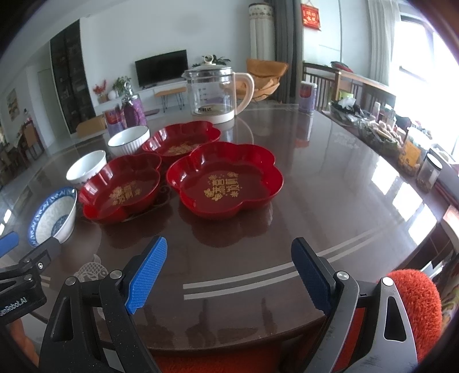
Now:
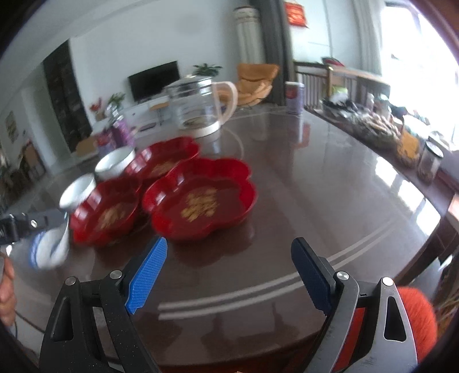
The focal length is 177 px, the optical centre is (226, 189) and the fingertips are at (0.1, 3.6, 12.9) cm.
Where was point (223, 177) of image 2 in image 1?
[245, 162]
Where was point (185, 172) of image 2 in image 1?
[207, 153]
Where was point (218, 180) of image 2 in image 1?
[239, 165]
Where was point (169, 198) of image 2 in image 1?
[191, 177]
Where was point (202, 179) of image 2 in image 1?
[223, 162]
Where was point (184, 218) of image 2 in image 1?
[209, 197]
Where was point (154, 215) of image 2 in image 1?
[178, 191]
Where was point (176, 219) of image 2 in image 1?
[200, 198]
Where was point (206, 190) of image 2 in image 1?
[228, 173]
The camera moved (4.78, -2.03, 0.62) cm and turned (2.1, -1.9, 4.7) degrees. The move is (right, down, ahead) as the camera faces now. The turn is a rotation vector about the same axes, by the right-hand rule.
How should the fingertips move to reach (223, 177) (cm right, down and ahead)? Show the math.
Match in image 1: (245, 162)
Lens distortion: small
Without the rotation = (245, 162) rotated by (-2.1, 1.9, -4.7) degrees = (249, 167)
Shift in x = 249 - 223 = 26 px
Pixels from centre = 249 - 226 = 23 px
Depth = (focal length · move right - pixels from centre · move ahead) / shift = (177 · 4.78 - 23 · 0.62) / 26 = (846.06 - 14.26) / 26 = 831.8 / 26 = 32.0 cm
Right of the camera = (x - centre x) · depth / focal length = (223 - 226) · 32.0 / 177 = -0.5 cm
Down from the camera = (y - centre y) · depth / focal length = (177 - 189) · 32.0 / 177 = -2.2 cm
Offset = (right, down, depth) - fingertips = (-0.5, -2.2, 32.0) - (0.1, 3.6, 12.9) = (-0.6, -5.8, 19.1) cm
If I closed now, would that point be between the fingertips? no
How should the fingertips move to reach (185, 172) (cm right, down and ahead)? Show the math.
Match in image 1: (207, 153)
Lens distortion: small
Without the rotation = (207, 153) rotated by (-2.1, 1.9, -4.7) degrees = (210, 161)
Shift in x = 210 - 185 = 25 px
Pixels from centre = 210 - 226 = -16 px
Depth = (focal length · move right - pixels from centre · move ahead) / shift = (177 · 4.78 - (-16) · 0.62) / 25 = (846.06 - (-9.92)) / 25 = 855.98 / 25 = 34.2 cm
Right of the camera ≈ -8.2 cm
Down from the camera ≈ -3.5 cm
Offset = (right, down, depth) - fingertips = (-8.2, -3.5, 34.2) - (0.1, 3.6, 12.9) = (-8.3, -7.1, 21.3) cm
If I closed now, would that point be between the fingertips? no
